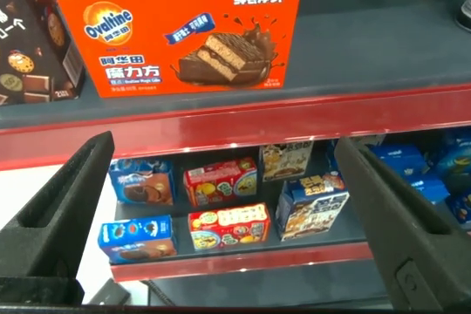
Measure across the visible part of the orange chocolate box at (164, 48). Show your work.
True span ≈ 16.4 cm
Endpoints: (78, 48), (290, 48)
Span in the image = 290 - 78 = 212 px
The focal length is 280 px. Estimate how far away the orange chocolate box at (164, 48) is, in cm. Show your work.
Depth = focal length × true span / span in the image = 280 × 16.4 / 212 = 21.7 cm
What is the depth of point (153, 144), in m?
0.254
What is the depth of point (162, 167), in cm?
55.4
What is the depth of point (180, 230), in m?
0.565
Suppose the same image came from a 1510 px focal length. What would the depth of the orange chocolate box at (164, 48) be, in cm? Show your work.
Depth = focal length × true span / span in the image = 1510 × 16.4 / 212 = 116.8 cm
